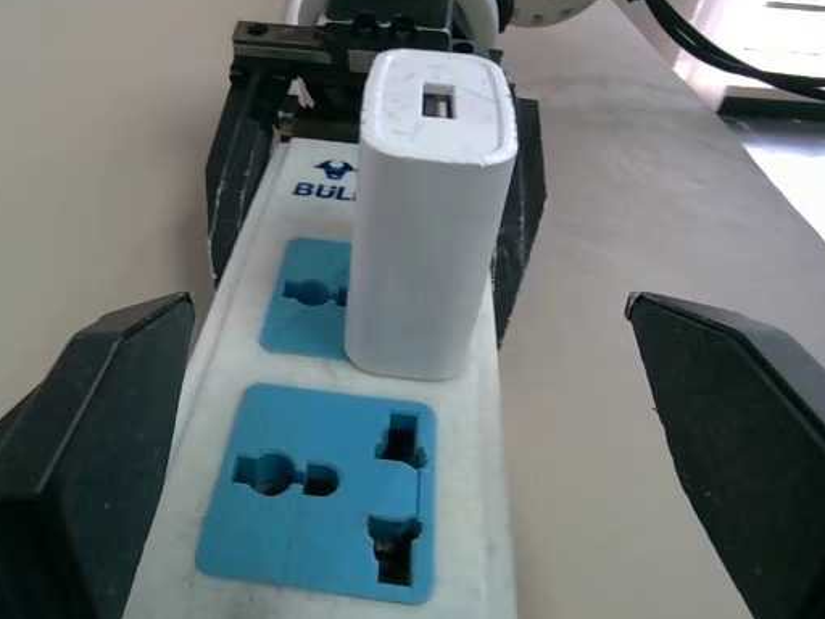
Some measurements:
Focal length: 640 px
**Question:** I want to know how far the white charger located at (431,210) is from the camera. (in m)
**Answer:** 0.10

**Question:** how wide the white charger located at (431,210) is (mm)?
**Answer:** 24

